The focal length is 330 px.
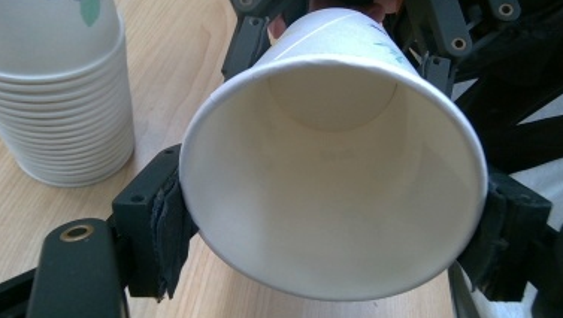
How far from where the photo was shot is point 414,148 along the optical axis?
0.098 meters

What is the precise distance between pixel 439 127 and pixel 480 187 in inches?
0.72

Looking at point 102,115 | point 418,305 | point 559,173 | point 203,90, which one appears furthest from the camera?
point 559,173

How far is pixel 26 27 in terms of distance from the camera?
0.118 metres

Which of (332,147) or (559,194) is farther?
(559,194)

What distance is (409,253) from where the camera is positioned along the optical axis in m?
0.086

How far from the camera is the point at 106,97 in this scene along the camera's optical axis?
0.541 feet

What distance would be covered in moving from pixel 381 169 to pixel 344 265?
3.6 centimetres

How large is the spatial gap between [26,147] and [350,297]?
0.589 feet

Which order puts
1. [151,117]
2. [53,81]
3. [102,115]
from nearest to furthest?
[53,81]
[102,115]
[151,117]

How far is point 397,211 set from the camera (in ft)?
0.312

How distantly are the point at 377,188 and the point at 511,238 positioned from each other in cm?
4.0

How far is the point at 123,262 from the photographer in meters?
0.069

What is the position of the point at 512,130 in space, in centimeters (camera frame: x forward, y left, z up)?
(34.1, -24.3, 3.0)

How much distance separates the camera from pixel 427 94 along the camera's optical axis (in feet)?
0.192

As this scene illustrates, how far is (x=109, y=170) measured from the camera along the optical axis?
0.695 ft

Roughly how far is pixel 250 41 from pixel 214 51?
0.665 feet

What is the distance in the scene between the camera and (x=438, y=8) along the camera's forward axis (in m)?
0.122

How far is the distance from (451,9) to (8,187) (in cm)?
25.2

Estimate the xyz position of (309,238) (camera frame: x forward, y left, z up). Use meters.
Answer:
(0.098, -0.009, -0.024)

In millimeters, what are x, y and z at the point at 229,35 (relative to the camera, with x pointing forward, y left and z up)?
(331, 54, 127)

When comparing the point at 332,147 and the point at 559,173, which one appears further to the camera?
the point at 559,173

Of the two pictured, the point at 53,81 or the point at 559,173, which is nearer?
the point at 53,81
